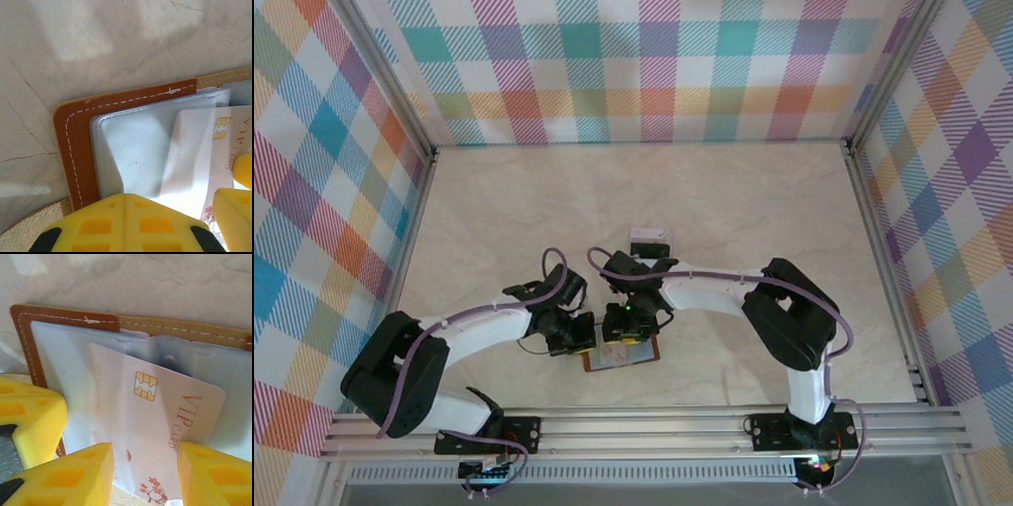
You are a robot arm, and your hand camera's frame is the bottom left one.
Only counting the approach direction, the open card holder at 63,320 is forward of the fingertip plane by 25 millimeters.
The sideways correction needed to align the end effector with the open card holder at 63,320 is 34 millimeters left.
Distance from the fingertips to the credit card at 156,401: 23 millimeters.
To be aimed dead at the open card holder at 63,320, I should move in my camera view up.
